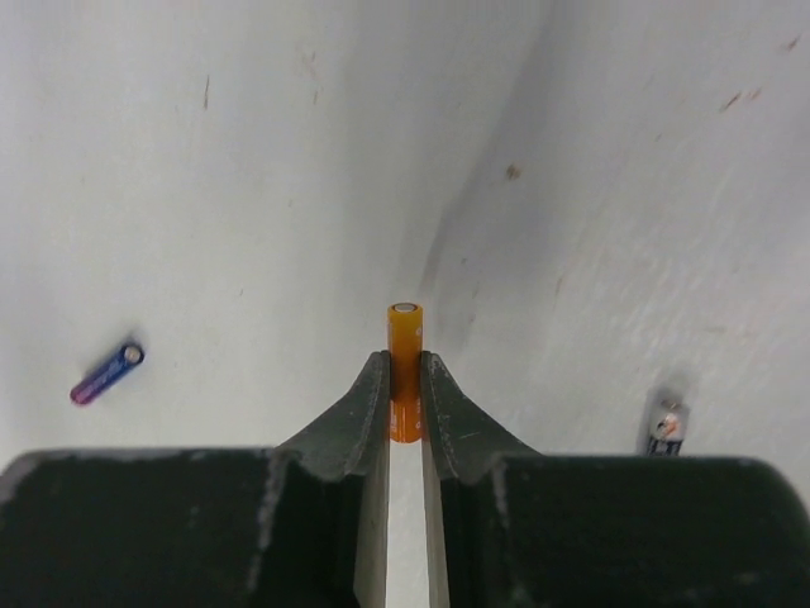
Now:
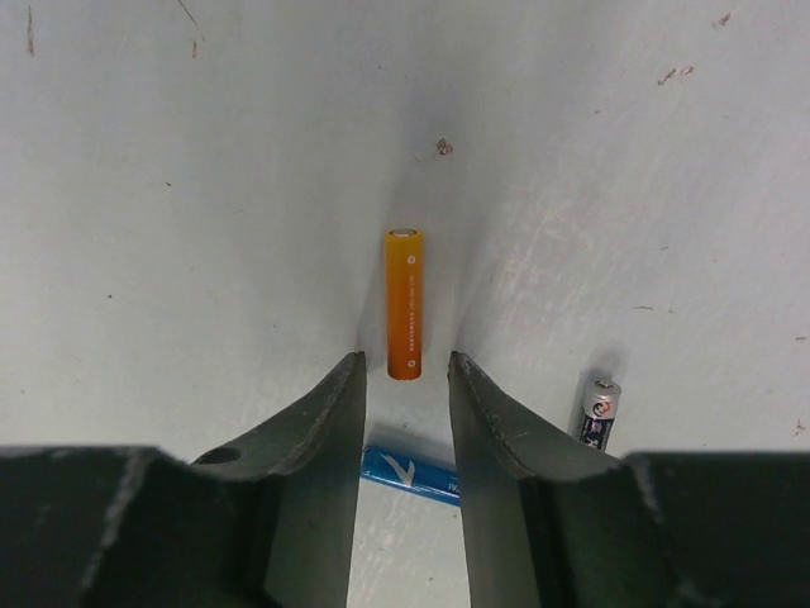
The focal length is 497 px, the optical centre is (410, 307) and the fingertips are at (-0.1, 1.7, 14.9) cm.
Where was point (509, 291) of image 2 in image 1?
[573, 305]
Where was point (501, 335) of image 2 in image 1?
[566, 347]
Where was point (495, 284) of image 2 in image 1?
[560, 298]
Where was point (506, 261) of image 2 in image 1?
[571, 276]
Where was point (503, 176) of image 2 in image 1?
[567, 198]
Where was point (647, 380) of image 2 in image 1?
[721, 405]
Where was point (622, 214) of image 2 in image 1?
[687, 234]
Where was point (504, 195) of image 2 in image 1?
[569, 215]
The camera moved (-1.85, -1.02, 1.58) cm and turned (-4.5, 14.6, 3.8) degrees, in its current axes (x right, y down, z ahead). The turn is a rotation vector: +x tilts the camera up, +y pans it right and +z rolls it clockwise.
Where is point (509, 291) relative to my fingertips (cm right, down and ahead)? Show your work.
In image 1: (573, 305)
Lens distortion: small
Corrected for the turn = (573, 305) rotated by (4.5, -14.6, -3.8) degrees = (440, 260)
Shift in x = 440 - 509 = -69 px
Pixels from centre = 440 - 410 = 30 px
Depth = (focal length * move right - pixels from centre * move ahead) / shift = (497 * (-1.85) - 30 * 1.58) / (-69) = (-919.45 - 47.4) / (-69) = -966.85 / (-69) = 14.0 cm
Right of the camera = (x - centre x) * depth / focal length = (509 - 410) * 14.0 / 497 = 2.8 cm
Down from the camera = (y - centre y) * depth / focal length = (291 - 307) * 14.0 / 497 = -0.5 cm
Offset = (right, down, depth) - fingertips = (2.8, -0.5, 14.0) - (-0.1, 1.7, 14.9) = (2.9, -2.2, -0.9) cm
If I closed now, would that point be between the fingertips? no
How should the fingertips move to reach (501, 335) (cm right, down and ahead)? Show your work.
In image 1: (566, 347)
Lens distortion: small
Corrected for the turn = (566, 347) rotated by (4.5, -14.6, -3.8) degrees = (435, 301)
Shift in x = 435 - 501 = -66 px
Pixels from centre = 435 - 410 = 25 px
Depth = (focal length * move right - pixels from centre * move ahead) / shift = (497 * (-1.85) - 25 * 1.58) / (-66) = (-919.45 - 39.5) / (-66) = -958.95 / (-66) = 14.5 cm
Right of the camera = (x - centre x) * depth / focal length = (501 - 410) * 14.5 / 497 = 2.7 cm
Down from the camera = (y - centre y) * depth / focal length = (335 - 307) * 14.5 / 497 = 0.8 cm
Offset = (right, down, depth) - fingertips = (2.7, 0.8, 14.5) - (-0.1, 1.7, 14.9) = (2.8, -0.9, -0.4) cm
If I closed now, would that point be between the fingertips? maybe
